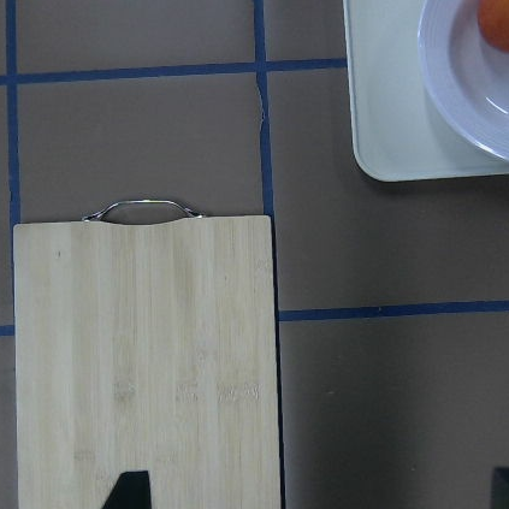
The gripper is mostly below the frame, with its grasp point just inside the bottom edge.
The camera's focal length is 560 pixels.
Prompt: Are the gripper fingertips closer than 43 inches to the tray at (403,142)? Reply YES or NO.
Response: YES

